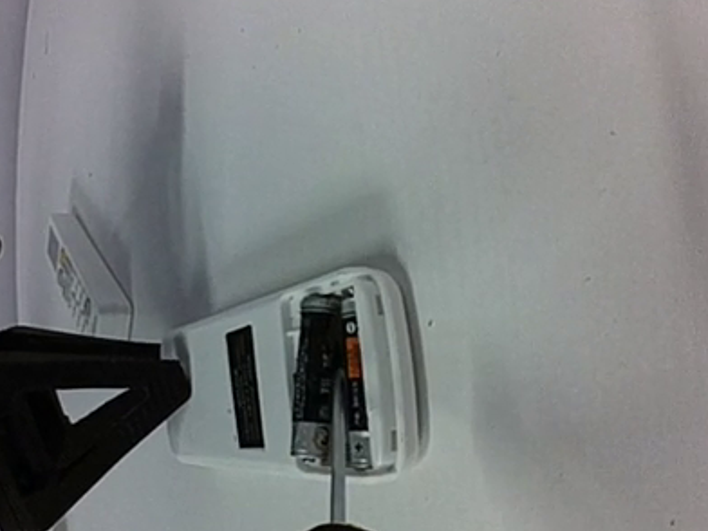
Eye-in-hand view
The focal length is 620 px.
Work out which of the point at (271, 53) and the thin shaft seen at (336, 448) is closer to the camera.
The closer one is the thin shaft seen at (336, 448).
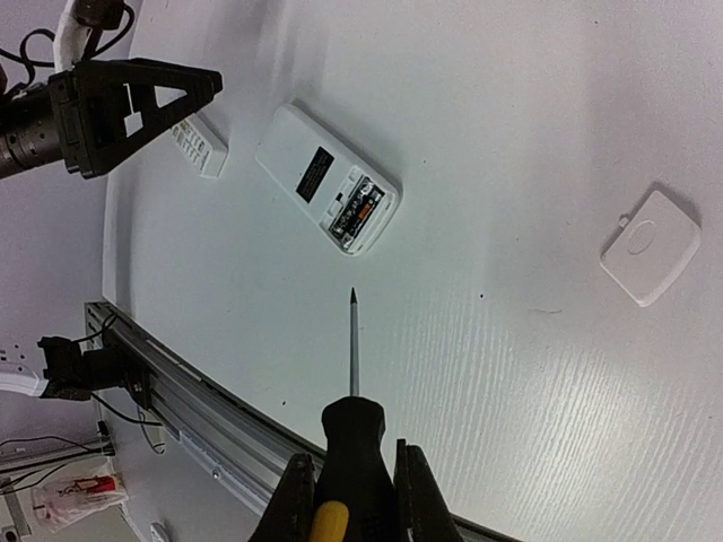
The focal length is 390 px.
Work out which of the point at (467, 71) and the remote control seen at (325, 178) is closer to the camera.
The closer one is the point at (467, 71).
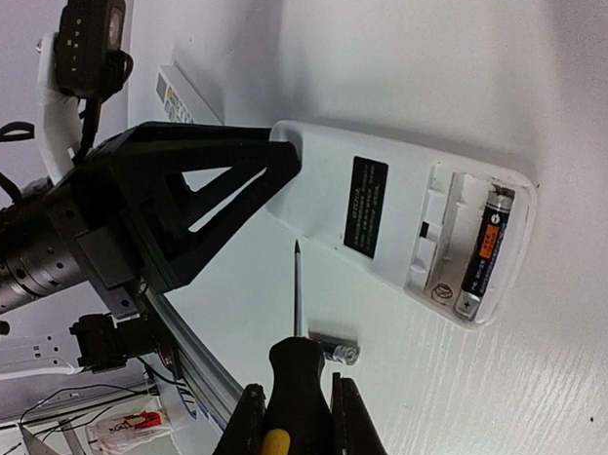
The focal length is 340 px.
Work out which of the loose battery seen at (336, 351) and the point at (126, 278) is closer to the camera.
The closer one is the point at (126, 278).
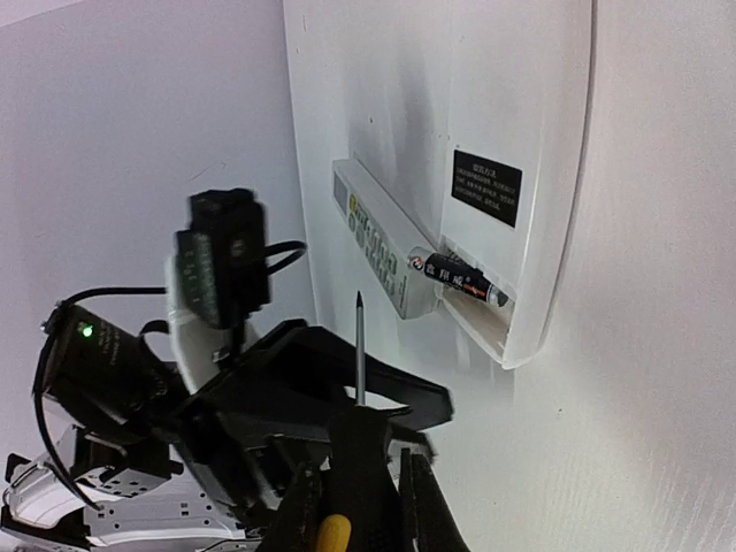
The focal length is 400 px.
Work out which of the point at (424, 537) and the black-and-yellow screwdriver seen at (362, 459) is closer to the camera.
The closer one is the point at (424, 537).
